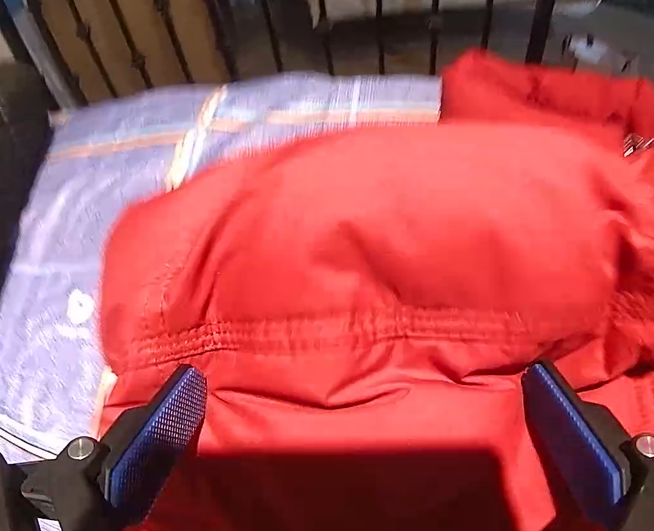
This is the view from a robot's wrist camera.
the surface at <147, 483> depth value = 70 millimeters
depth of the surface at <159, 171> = 320 millimeters
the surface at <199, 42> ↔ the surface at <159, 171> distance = 536 millimeters
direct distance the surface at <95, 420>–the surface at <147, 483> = 187 millimeters
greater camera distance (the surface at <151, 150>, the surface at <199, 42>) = the surface at <199, 42>
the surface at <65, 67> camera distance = 712 millimeters
